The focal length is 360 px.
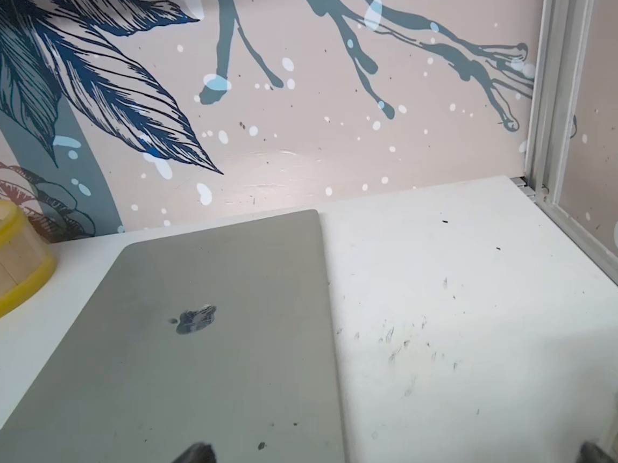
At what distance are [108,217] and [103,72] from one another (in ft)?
0.567

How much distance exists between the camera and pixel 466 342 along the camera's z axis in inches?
9.90

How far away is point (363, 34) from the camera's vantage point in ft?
1.471

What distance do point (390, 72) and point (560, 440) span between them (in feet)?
1.372

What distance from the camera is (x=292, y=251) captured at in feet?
1.252

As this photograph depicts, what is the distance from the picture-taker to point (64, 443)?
0.251 meters

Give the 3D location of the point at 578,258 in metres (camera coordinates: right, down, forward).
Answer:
(0.257, 0.023, 0.299)

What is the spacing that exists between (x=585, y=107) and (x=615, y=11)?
0.096 metres

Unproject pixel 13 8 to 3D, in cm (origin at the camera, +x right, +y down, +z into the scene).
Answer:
(-29.7, -21.3, 46.8)

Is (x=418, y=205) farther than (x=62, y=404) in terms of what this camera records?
Yes

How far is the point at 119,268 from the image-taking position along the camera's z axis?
0.421 metres

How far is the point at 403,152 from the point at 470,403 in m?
0.360

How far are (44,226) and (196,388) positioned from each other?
41.9cm

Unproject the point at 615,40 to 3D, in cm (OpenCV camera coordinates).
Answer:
(32.1, -19.0, 33.3)

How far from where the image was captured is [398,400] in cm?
22.7

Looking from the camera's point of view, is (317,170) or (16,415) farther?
(317,170)

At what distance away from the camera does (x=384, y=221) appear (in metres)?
0.426

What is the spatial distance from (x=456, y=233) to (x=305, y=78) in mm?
261

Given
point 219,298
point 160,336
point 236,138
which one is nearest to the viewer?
point 160,336

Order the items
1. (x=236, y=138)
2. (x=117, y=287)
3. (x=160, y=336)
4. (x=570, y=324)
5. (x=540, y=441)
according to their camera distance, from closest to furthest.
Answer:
(x=540, y=441) → (x=570, y=324) → (x=160, y=336) → (x=117, y=287) → (x=236, y=138)

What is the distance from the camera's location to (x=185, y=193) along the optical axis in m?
0.543

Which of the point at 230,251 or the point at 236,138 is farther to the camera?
the point at 236,138

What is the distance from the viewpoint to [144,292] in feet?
1.220
